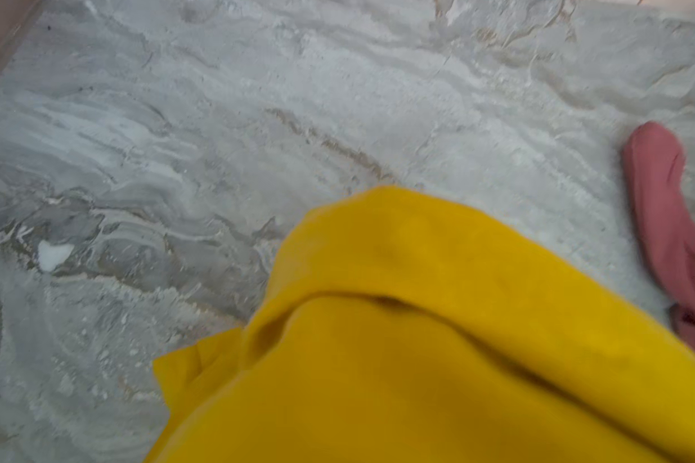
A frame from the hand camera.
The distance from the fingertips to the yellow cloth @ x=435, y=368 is 1.9 cm.
